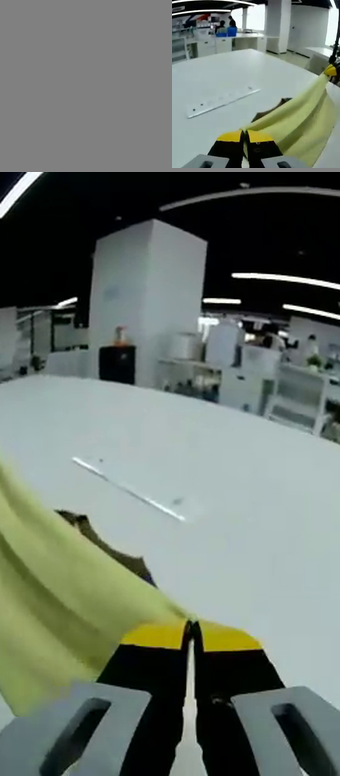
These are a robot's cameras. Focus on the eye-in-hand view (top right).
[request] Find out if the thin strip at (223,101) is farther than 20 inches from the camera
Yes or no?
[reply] no
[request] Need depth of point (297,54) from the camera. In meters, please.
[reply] Estimated at 4.629 meters.
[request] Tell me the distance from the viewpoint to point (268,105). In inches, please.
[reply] The depth is 13.6 inches.
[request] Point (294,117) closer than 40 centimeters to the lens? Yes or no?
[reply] yes
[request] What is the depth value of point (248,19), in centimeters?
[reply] Estimated at 508.9 centimeters.
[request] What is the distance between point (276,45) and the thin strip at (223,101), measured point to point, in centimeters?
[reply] The distance is about 408.4 centimeters.
